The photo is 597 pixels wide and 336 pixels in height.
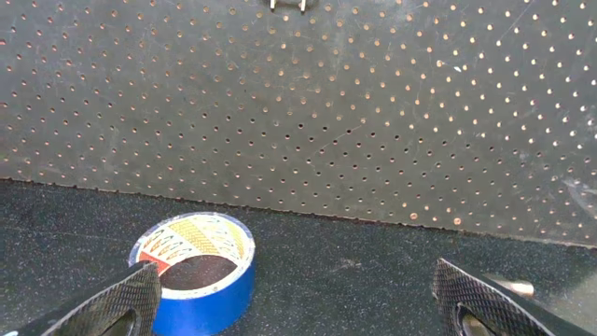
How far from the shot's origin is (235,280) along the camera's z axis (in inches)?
8.80

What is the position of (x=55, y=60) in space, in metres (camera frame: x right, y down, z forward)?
(-0.250, -0.115, 0.314)

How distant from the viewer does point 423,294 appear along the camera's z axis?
10.93 inches

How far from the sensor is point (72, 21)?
11.80 inches

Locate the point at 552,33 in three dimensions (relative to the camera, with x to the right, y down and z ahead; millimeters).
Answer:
(242, -130, 287)

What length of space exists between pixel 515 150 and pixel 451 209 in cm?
9.0

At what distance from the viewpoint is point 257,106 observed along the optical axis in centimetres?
32.0

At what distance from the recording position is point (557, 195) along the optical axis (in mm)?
340

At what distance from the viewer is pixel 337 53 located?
11.75 inches

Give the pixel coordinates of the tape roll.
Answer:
[210, 279]

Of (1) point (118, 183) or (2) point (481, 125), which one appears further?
(1) point (118, 183)

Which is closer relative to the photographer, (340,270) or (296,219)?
(340,270)

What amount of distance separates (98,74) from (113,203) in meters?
0.14

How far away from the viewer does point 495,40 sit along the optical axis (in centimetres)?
29.0

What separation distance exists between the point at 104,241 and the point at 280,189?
184 millimetres

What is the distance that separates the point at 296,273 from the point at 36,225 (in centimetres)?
26.8

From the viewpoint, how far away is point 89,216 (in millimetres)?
326

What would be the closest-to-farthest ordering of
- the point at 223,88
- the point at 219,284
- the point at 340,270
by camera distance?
the point at 219,284 → the point at 340,270 → the point at 223,88
